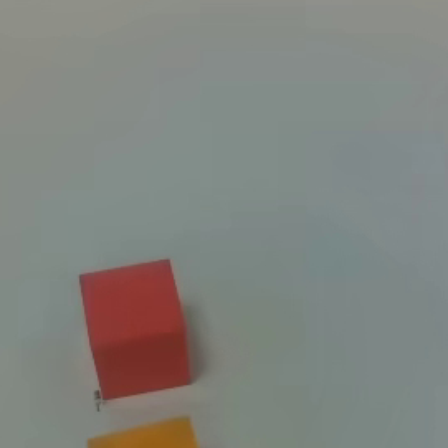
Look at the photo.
the loose red cube @ (136, 328) depth estimate: 16 inches
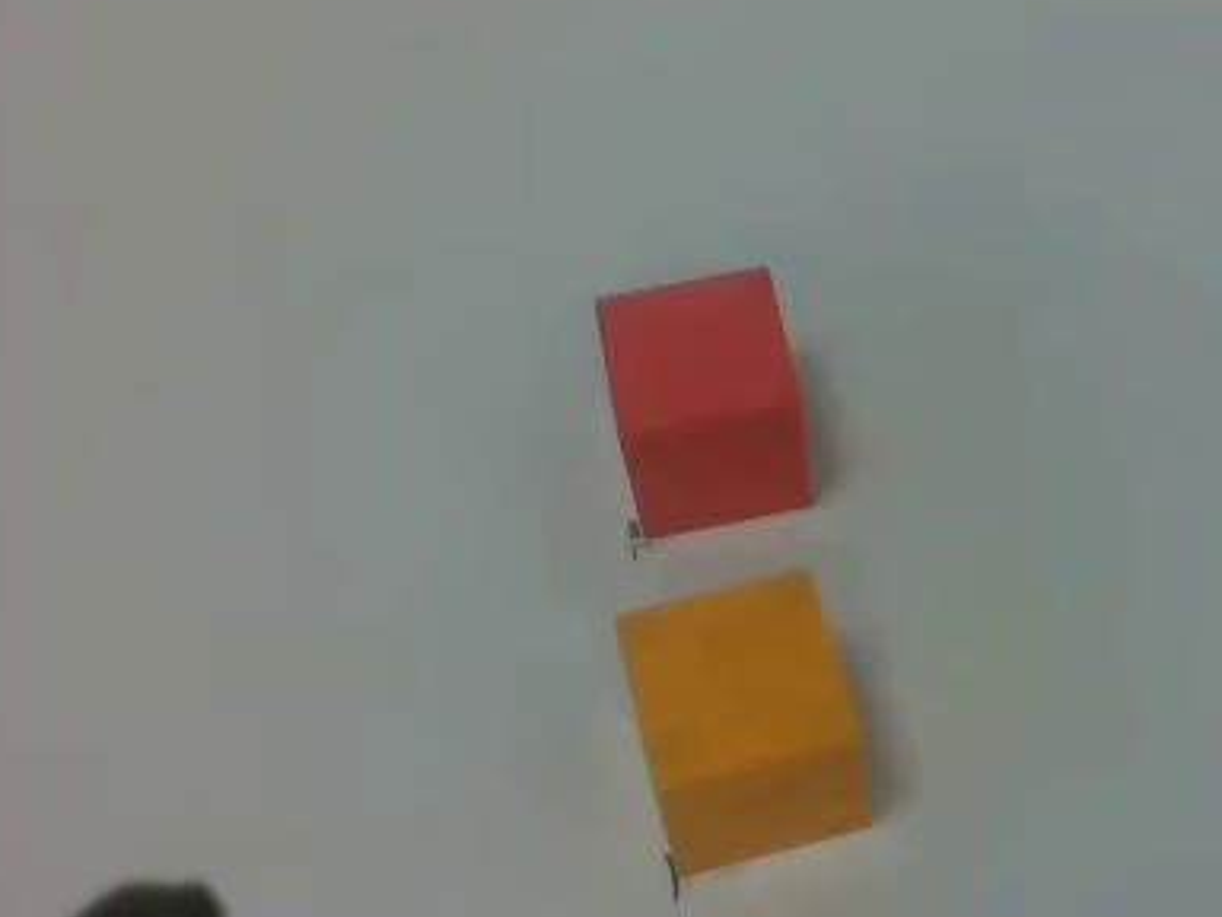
the loose red cube @ (704, 393) depth estimate: 16 inches
